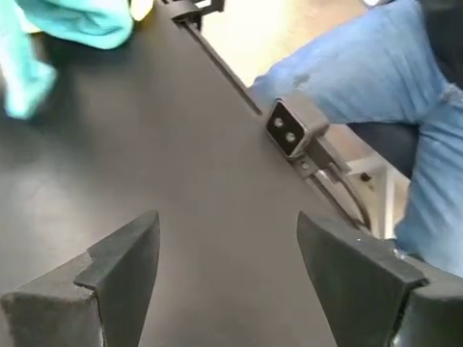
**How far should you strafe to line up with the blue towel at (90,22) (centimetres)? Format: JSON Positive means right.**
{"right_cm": -12.8}

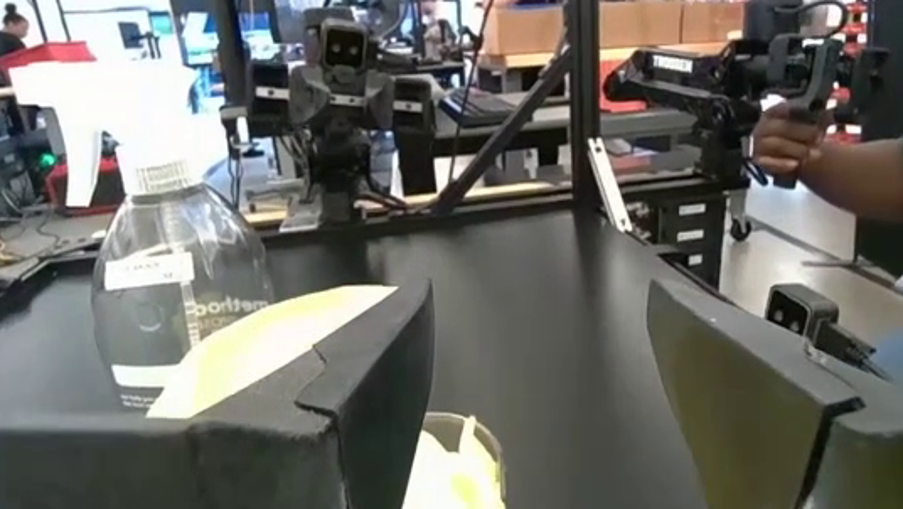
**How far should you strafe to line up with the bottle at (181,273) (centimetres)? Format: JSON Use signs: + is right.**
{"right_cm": -15.3}

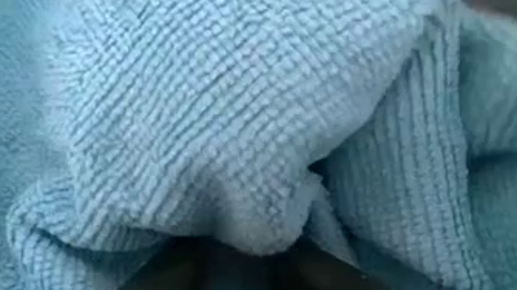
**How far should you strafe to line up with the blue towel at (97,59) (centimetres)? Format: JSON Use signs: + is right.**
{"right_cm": -2.6}

